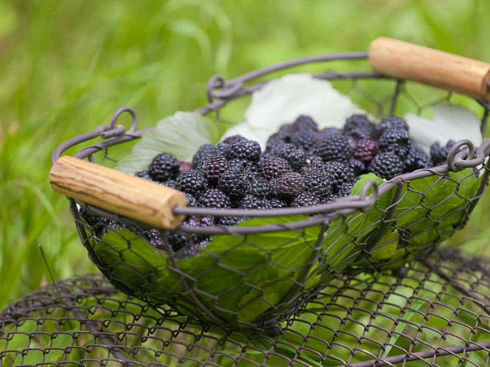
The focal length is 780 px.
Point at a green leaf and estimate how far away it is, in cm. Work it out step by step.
Location: (172, 139)
Opposite edges: (116, 167), (213, 121)
Size in the image = √((213 − 116)² + (167 − 121)²) = 107 px
Actual size ≈ 6.7 cm
Depth = focal length × actual size ÷ size in the image = 780 × 6.7 ÷ 107 = 48.8 cm
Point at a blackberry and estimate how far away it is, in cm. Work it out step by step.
Location: (386, 165)
Opposite edges: (367, 166), (403, 164)
Size in the image = √((403 − 367)² + (166 − 164)²) = 36 px
Actual size ≈ 2.1 cm
Depth = focal length × actual size ÷ size in the image = 780 × 2.1 ÷ 36 = 45.5 cm
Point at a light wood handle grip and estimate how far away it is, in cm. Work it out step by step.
Location: (116, 192)
Opposite edges: (52, 170), (184, 216)
Size in the image = √((184 − 52)² + (216 − 170)²) = 140 px
Actual size ≈ 6.7 cm
Depth = focal length × actual size ÷ size in the image = 780 × 6.7 ÷ 140 = 37.3 cm
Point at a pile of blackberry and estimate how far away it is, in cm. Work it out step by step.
Location: (284, 170)
Opposite edges: (99, 222), (452, 143)
Size in the image = √((452 − 99)² + (222 − 143)²) = 362 px
Actual size ≈ 21.1 cm
Depth = focal length × actual size ÷ size in the image = 780 × 21.1 ÷ 362 = 45.5 cm
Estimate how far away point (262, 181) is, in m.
0.44
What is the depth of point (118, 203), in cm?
37.3
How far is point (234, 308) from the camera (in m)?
0.41
